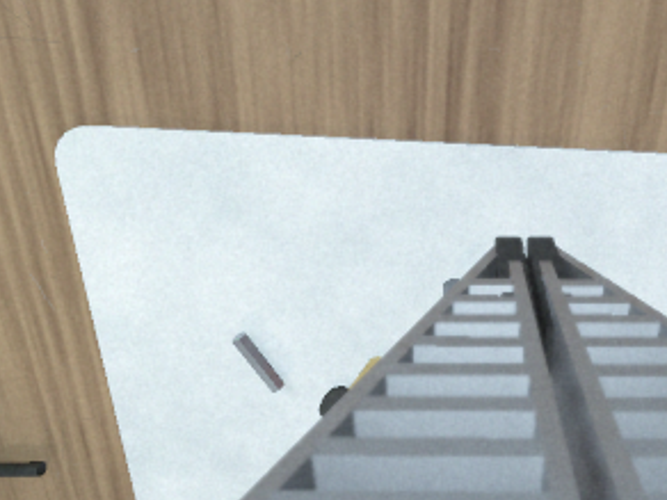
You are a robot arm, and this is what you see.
### What distance is the spot at pixel (307,188) from the camera at?
221 mm

### Depth-wise, the spot at pixel (129,133) or the spot at pixel (69,318): which comes first?
The spot at pixel (129,133)

### depth of the spot at pixel (67,76)
226 mm

### Find the real distance, not the image one, between the spot at pixel (567,90) and the spot at pixel (307,188).
106 mm

